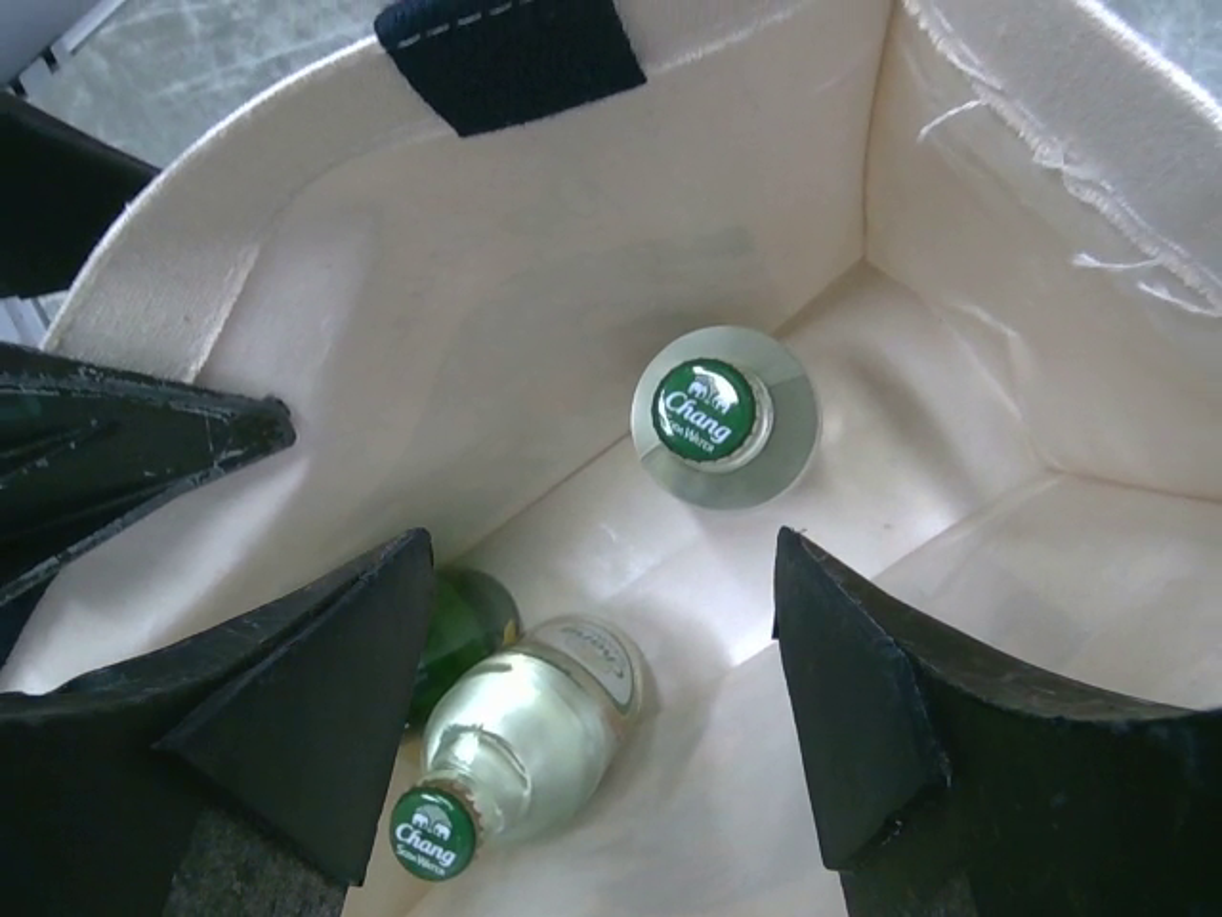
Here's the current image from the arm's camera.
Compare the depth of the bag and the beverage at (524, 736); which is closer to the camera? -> the beverage
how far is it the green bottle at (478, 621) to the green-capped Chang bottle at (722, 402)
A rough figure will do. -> about 194 mm
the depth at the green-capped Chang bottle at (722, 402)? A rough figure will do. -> about 194 mm
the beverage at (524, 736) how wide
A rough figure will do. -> about 62 mm
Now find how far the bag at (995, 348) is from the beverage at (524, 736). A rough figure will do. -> about 235 mm
